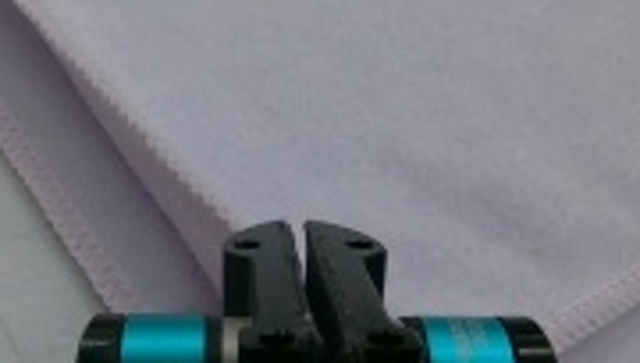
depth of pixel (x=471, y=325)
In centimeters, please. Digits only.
8.8
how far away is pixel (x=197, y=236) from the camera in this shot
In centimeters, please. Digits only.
13.3
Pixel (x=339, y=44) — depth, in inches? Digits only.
7.7
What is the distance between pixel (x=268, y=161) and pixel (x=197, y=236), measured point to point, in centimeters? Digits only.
3.3
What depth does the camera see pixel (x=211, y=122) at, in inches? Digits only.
6.5
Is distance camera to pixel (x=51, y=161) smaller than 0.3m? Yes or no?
Yes
